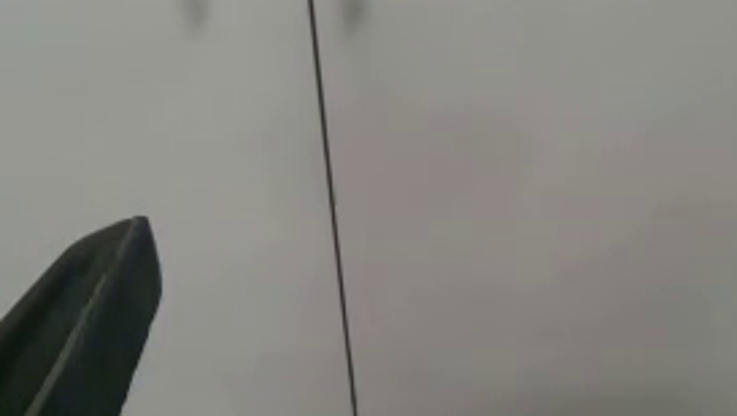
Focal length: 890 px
What's the range from the camera to the cabinet doors seen at 649,139?
Options: 13.0 in | 19.9 in
-> 19.9 in
I need to know: is the point at 695,98 nearer the camera than the point at 157,360 is?
Options: Yes | No
-> Yes
Tell me the distance from the viewpoint to the point at 384,85.
Options: 13.2 in | 28.2 in | 41.3 in | 19.3 in
-> 19.3 in
Does the point at 411,301 lie farther from the camera than the point at 85,114?
Options: Yes | No
-> Yes
Tell me the distance between the camera and the point at 187,382.
Options: 6.6 in | 13.1 in | 25.9 in
-> 25.9 in
Could you estimate how far the point at 9,85 is from the camera?
Options: 5.7 in | 10.6 in | 19.6 in
-> 19.6 in
